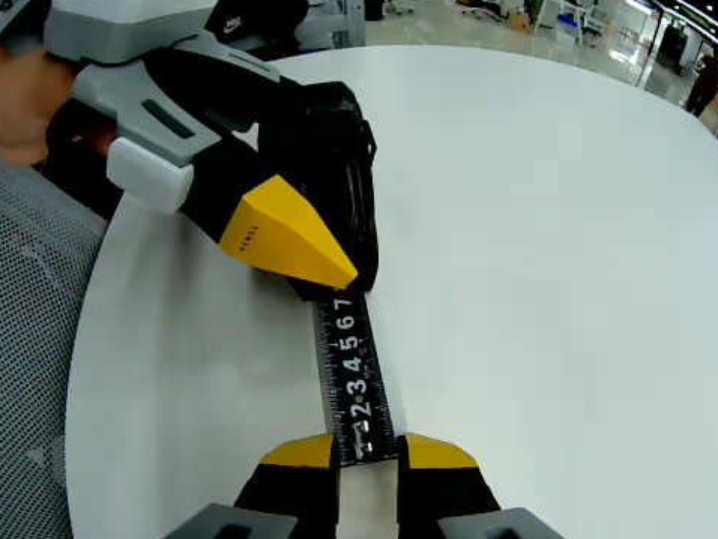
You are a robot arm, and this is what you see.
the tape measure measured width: 2.4 centimetres
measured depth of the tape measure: 11.6 centimetres
